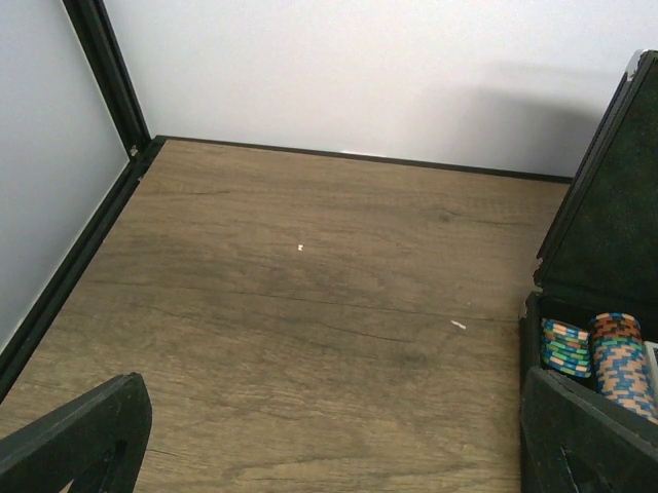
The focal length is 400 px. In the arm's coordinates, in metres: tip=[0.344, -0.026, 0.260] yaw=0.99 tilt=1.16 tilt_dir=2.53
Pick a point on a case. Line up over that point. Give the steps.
Case: at (607, 236)
Going straight down, the gripper lands: below the image
Offset right in the image ≈ 0.247 m
Offset up in the image ≈ 0.200 m
Image right, in the arm's axes = (cos(yaw), sin(yaw)) = (cos(0.99), sin(0.99)) = (0.549, 0.836)
Image up, in the arm's axes = (-sin(yaw), cos(yaw)) = (-0.836, 0.549)
Move = offset right · image right + offset up · image up = 0.247 · (0.549, 0.836) + 0.200 · (-0.836, 0.549) = (-0.032, 0.316) m
Target = tip + move = (0.344, -0.026) + (-0.032, 0.316) = (0.312, 0.290) m
Length of the move = √((-0.032)² + 0.316²) = 0.318 m
Lined up before the move (within 0.02 m)? 0.318 ≥ 0.02, so no
